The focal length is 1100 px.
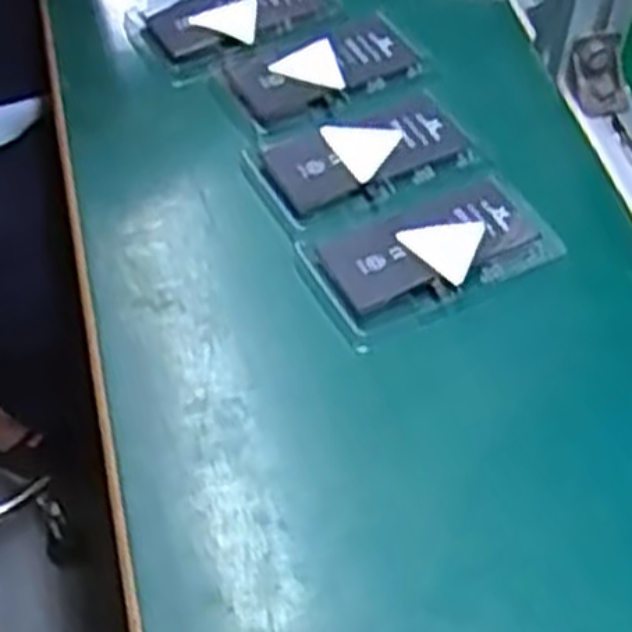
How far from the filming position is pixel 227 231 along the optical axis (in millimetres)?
583

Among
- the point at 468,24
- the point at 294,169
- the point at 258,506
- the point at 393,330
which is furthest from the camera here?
the point at 468,24

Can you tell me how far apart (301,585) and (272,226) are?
0.662 feet

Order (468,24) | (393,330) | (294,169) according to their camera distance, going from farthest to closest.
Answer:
(468,24), (294,169), (393,330)

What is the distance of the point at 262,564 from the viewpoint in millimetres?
468

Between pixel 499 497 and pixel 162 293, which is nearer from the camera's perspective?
pixel 499 497

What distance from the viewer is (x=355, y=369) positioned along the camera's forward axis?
53.4 cm

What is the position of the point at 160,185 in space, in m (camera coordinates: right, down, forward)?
(-0.086, -0.072, 0.612)

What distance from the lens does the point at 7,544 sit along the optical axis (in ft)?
4.07

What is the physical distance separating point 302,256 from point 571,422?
0.524 feet

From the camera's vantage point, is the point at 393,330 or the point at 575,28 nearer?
the point at 393,330

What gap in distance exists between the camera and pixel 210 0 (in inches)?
27.71

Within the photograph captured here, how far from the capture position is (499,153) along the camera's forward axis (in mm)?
620

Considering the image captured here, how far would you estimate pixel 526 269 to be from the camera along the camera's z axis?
0.57 metres

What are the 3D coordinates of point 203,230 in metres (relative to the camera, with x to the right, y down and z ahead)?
(-0.059, -0.045, 0.582)

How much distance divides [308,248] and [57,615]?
0.77 meters

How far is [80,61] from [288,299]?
0.24 m

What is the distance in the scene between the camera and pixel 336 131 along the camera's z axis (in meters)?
0.63

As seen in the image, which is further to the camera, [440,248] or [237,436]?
[440,248]

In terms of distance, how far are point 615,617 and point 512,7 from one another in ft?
1.37

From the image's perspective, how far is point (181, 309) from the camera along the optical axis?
55.4 cm

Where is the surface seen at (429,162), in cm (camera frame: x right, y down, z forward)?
(6.2, -8.4, 60.9)

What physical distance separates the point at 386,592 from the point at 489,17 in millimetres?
405
